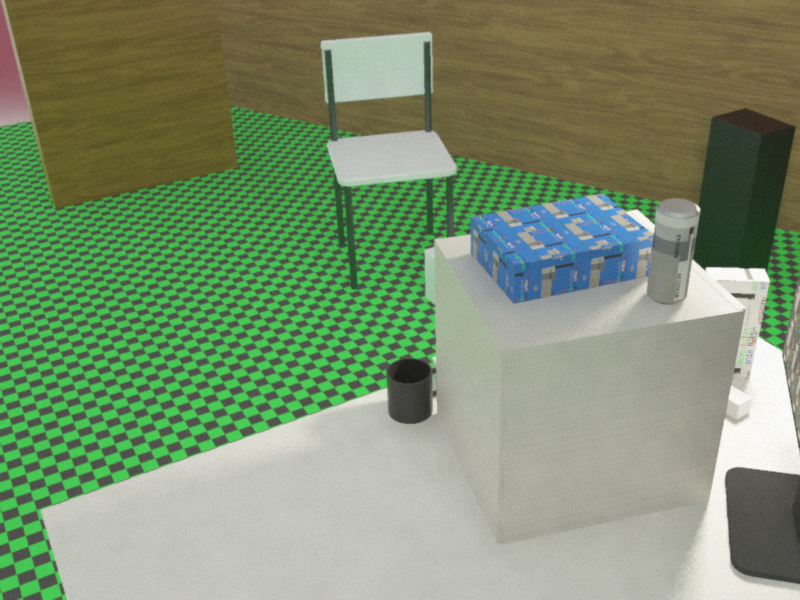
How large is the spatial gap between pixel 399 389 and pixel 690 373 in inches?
19.21

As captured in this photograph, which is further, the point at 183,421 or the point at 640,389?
the point at 183,421

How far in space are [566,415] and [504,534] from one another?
21.2 cm

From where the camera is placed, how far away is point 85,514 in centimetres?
139.5

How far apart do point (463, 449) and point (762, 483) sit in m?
0.454

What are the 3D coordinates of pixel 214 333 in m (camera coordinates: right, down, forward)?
(-0.667, 0.120, 3.298)

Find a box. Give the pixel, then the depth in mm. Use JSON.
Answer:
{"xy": [560, 247], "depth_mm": 1242}

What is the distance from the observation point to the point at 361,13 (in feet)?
15.080

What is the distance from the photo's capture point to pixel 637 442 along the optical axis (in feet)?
4.192

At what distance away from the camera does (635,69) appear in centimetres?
390.7

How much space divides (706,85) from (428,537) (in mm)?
2982

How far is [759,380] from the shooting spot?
1629mm

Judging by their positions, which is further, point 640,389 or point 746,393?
point 746,393

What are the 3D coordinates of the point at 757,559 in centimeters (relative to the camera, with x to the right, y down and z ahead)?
(49.2, 35.7, 126.2)

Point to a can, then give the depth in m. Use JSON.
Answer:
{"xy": [672, 251], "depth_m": 1.177}

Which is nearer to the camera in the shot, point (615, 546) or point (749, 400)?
point (615, 546)

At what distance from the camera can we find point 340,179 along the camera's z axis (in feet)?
10.855

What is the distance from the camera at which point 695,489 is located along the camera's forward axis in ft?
4.449

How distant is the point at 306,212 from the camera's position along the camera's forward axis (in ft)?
13.581
